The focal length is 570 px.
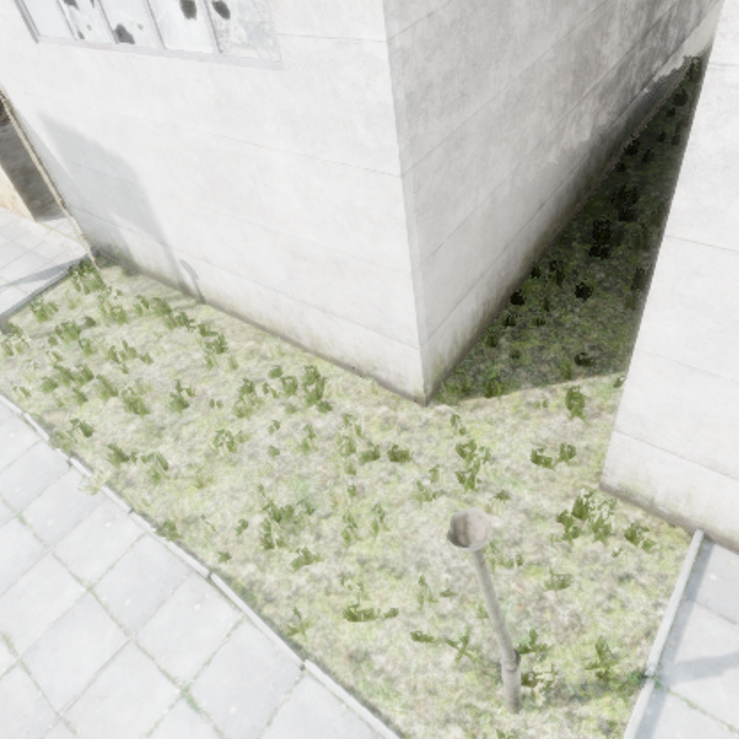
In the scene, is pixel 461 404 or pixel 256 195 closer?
pixel 256 195

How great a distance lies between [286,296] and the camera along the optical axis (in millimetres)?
9156

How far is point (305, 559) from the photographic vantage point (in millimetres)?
7277

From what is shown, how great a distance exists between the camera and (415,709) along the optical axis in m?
6.23

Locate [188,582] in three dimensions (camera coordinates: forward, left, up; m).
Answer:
(7.46, 2.35, -2.72)

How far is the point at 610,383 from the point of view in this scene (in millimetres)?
8697

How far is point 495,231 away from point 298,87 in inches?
151

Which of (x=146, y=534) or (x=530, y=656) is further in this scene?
(x=146, y=534)

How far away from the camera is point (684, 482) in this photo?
21.6 ft

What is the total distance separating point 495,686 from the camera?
6.28 m

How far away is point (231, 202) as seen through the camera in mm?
8256

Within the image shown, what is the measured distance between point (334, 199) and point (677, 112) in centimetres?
1157

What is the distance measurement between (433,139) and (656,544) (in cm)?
541

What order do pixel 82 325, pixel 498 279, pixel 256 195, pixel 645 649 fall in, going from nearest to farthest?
pixel 645 649 → pixel 256 195 → pixel 498 279 → pixel 82 325

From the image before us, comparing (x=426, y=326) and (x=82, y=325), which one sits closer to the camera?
(x=426, y=326)

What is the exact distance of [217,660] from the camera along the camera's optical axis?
6.79 metres

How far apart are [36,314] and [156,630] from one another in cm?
753

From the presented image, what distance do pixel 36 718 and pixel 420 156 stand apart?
7674mm

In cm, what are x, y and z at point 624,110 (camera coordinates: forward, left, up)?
(1175, -533, 546)

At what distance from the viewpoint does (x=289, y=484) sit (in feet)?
27.0

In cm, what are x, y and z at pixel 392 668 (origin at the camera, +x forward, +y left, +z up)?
(651, -24, -326)

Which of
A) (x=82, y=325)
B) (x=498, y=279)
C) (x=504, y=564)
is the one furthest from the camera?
(x=82, y=325)

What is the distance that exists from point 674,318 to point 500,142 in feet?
12.0
